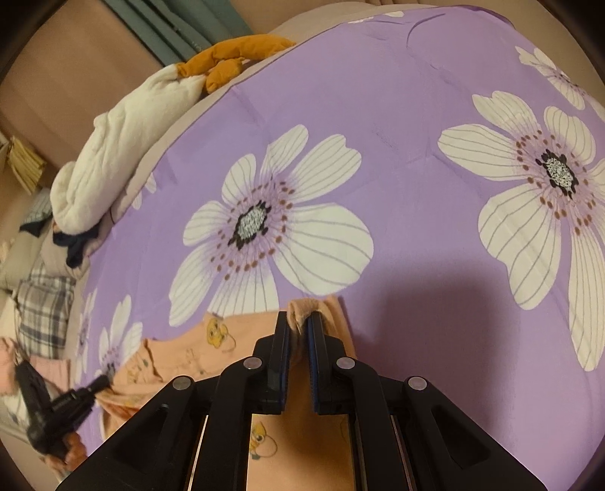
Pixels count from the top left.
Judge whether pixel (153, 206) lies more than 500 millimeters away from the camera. No
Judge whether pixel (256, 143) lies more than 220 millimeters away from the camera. Yes
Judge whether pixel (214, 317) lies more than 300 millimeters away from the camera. No
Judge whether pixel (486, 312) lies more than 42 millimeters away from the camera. Yes
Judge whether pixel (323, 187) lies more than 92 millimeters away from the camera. Yes
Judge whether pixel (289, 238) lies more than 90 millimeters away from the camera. Yes
